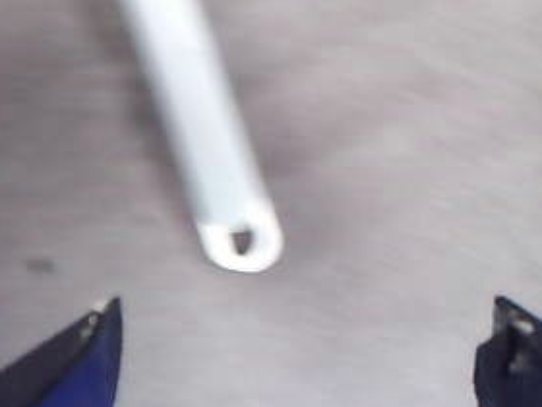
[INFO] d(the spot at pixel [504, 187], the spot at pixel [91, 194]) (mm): 133
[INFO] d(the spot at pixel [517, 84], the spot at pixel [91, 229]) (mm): 151
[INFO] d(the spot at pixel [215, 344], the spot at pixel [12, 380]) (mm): 175
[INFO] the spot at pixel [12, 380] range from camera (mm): 91
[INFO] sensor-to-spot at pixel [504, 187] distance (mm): 290
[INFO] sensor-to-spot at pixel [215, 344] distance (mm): 264
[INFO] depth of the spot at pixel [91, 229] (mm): 267
